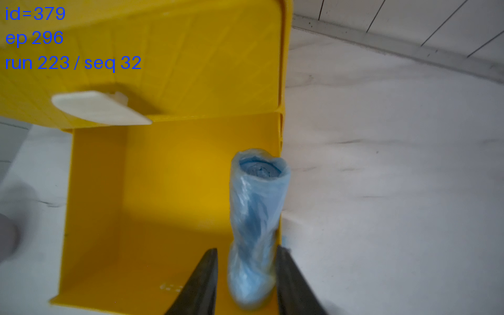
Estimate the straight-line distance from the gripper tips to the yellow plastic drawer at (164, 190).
Approx. 142 millimetres.
